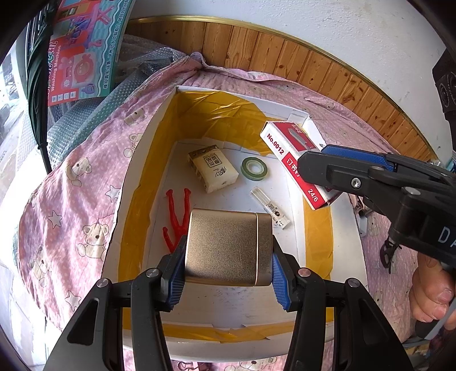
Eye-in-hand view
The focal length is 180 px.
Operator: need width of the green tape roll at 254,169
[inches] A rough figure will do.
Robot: 2 inches
